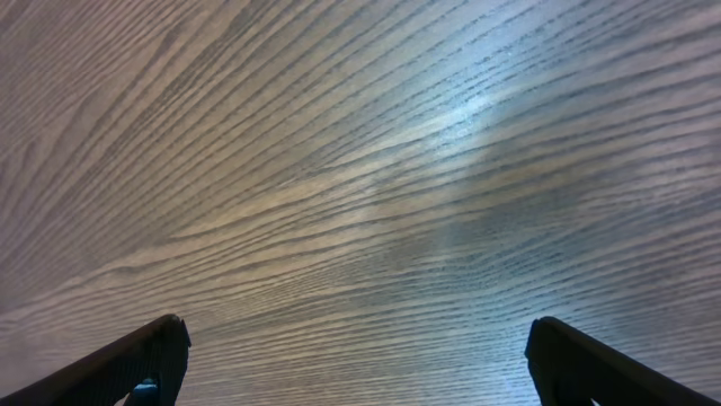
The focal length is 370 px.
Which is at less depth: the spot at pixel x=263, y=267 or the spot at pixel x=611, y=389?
the spot at pixel x=611, y=389
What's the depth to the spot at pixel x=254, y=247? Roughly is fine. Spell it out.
nine inches
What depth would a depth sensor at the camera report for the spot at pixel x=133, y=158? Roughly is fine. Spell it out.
ten inches
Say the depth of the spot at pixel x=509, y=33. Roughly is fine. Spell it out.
six inches
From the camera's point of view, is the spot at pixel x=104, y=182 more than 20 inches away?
nope
